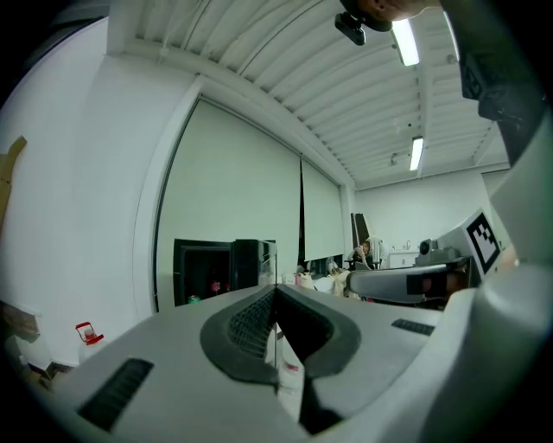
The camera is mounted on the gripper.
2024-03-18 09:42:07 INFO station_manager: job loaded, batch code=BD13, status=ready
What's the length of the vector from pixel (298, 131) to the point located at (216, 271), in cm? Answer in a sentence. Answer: The 3D distance between pixel (298, 131) and the point located at (216, 271) comes to 218cm.
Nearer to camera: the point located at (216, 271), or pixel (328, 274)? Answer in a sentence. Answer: For the point located at (216, 271) versus pixel (328, 274), closer to the camera is the point located at (216, 271).
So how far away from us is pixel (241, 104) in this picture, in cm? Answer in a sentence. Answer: As far as I can tell, pixel (241, 104) is 125cm from the camera.
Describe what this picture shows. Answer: A wide-angle view from a gripper shows its dark-tipped jaws in a white-walled room with large pale window blinds and a ribbed ceiling.
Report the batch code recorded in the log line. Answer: The batch code is BD13.
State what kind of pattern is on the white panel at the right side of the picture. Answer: a black-and-white square marker
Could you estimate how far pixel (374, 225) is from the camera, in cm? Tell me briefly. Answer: The distance between the lens and pixel (374, 225) is 340cm.
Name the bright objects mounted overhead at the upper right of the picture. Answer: ceiling lights
